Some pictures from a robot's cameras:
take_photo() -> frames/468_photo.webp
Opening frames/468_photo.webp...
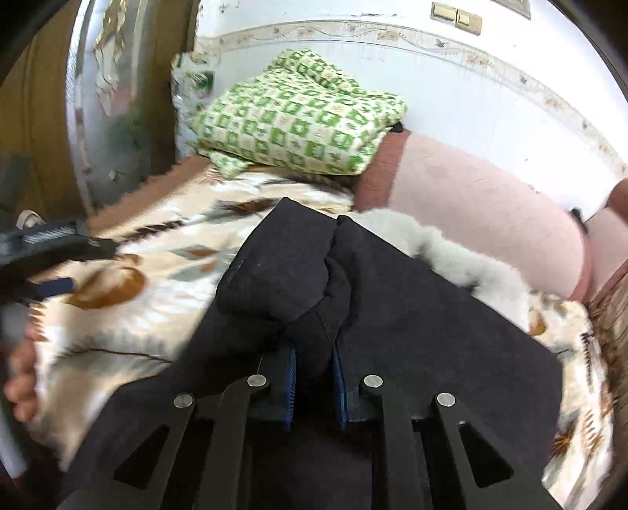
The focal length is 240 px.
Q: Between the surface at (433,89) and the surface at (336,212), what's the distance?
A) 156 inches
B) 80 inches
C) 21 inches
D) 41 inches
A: C) 21 inches
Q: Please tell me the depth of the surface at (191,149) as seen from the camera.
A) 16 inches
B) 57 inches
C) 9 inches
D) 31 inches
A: D) 31 inches
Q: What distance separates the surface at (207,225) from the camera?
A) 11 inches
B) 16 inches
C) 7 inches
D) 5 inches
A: B) 16 inches
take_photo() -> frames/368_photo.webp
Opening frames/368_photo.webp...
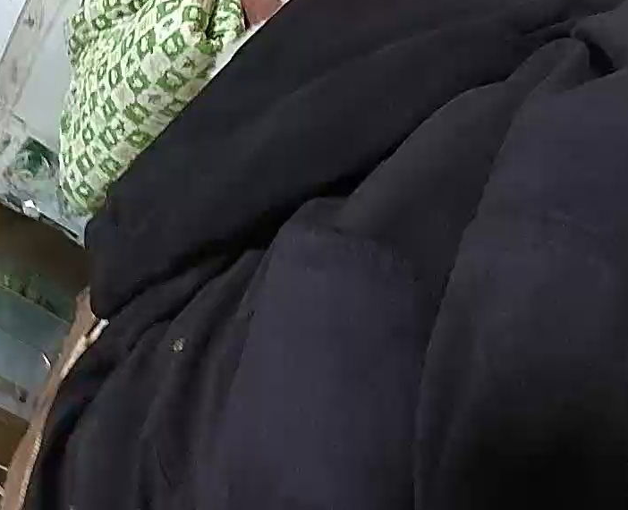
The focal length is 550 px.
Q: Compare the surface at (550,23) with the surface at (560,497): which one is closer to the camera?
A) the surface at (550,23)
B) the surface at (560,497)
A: B) the surface at (560,497)
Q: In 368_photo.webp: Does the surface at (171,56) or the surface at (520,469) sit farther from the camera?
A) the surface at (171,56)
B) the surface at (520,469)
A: A) the surface at (171,56)
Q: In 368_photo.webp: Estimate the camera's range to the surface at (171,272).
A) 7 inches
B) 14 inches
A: B) 14 inches
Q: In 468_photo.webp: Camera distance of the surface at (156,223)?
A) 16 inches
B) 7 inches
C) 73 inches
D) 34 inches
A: A) 16 inches
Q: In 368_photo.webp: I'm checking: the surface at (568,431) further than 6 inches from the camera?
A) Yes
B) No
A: B) No
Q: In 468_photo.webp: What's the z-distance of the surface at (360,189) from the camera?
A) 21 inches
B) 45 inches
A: A) 21 inches
